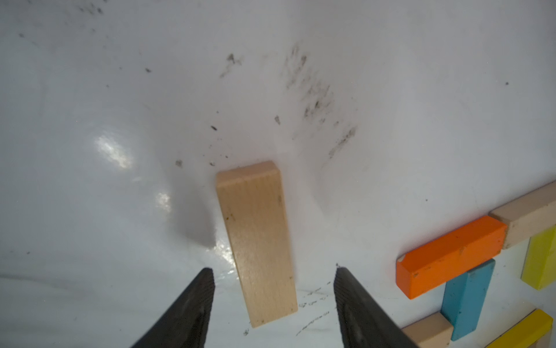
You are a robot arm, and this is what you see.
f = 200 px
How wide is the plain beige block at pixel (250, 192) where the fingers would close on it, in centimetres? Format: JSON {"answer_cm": 3.0}
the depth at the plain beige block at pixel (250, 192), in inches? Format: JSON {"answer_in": 3.5}
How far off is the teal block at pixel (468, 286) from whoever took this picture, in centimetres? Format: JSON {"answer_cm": 16.2}
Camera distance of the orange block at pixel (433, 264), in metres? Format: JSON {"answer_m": 0.139}
